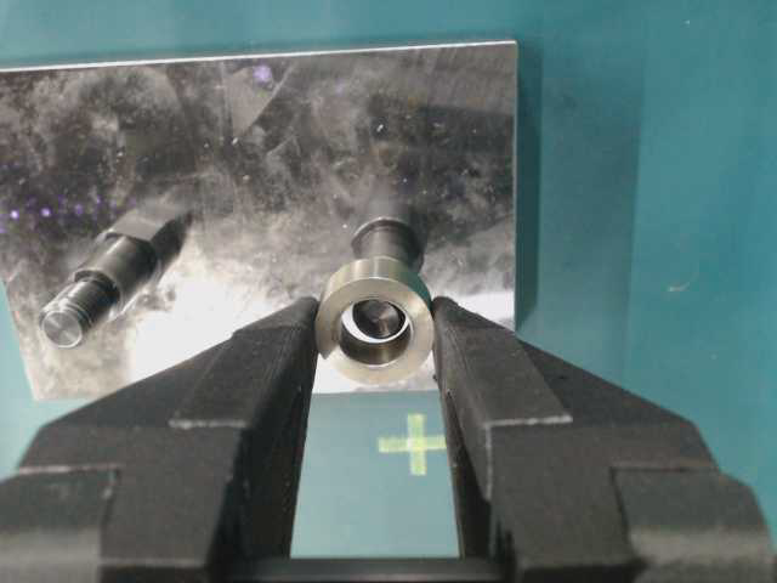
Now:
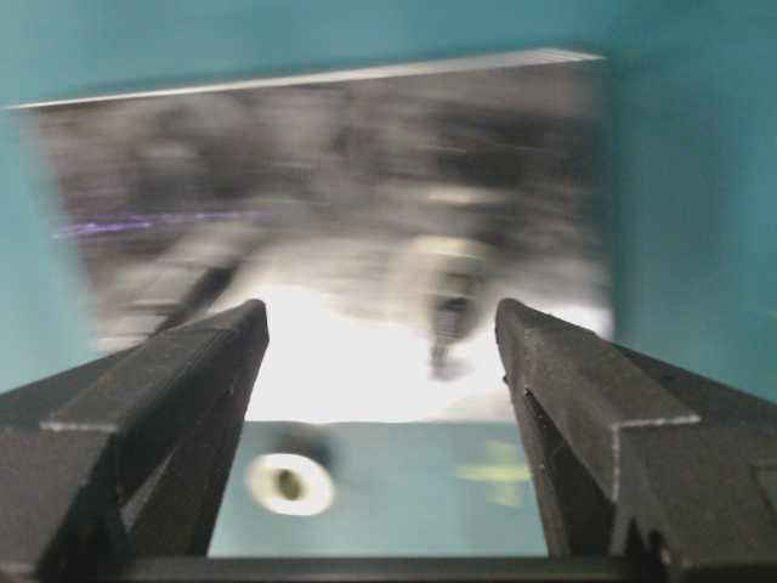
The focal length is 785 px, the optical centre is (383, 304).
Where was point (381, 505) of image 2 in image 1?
[303, 482]
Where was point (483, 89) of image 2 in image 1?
[408, 71]
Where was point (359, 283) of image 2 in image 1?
[287, 258]
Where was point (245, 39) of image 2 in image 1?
[174, 17]
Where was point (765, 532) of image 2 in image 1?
on the gripper
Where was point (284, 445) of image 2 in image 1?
hidden
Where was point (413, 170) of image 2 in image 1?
[340, 148]
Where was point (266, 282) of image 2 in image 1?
[194, 257]
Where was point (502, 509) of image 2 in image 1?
[420, 482]
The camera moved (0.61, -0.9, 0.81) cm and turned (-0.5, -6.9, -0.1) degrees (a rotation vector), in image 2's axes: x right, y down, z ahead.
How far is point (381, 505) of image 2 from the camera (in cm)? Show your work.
In image 1: (303, 482)
Lens distortion: small
Without the rotation = (303, 482) rotated by (0.5, 6.9, 0.1) degrees = (398, 474)
Parallax in y = 474 - 505 = -31 px
Pixels from centre = 474 - 304 = 170 px
Depth = (focal length * move down - pixels from centre * move ahead) / parallax = (785 * (-0.9) - 170 * 0.81) / (-31) = (-706.5 - 137.7) / (-31) = -844.2 / (-31) = 27.2 cm
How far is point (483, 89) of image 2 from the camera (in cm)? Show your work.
In image 1: (408, 71)
Lens distortion: small
Without the rotation = (408, 71) rotated by (0.5, 6.9, 0.1) degrees = (504, 61)
Parallax in y = 61 - 89 = -28 px
Pixels from centre = 61 - 304 = -243 px
Depth = (focal length * move down - pixels from centre * move ahead) / parallax = (785 * (-0.9) - (-243) * 0.81) / (-28) = (-706.5 - (-196.83)) / (-28) = -509.67 / (-28) = 18.2 cm
